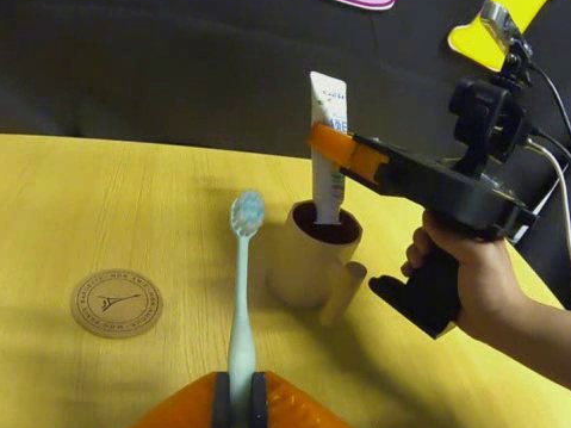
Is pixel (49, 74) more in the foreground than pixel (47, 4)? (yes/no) no
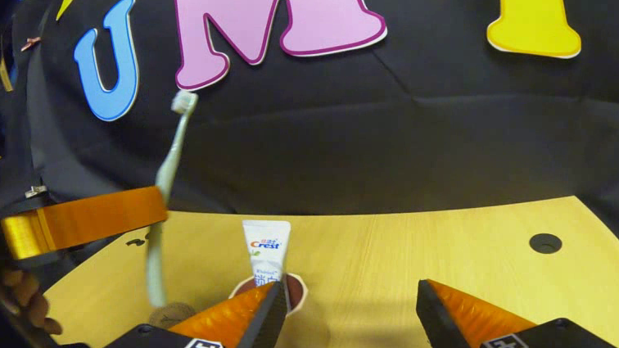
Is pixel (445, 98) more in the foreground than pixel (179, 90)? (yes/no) yes
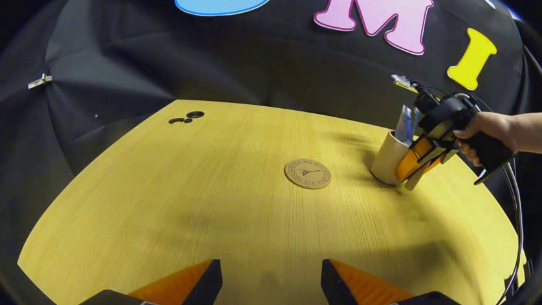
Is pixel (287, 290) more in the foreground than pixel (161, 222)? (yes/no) yes
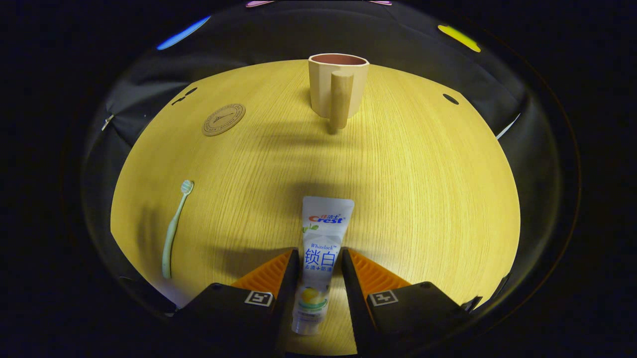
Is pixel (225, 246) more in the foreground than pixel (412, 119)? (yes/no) yes
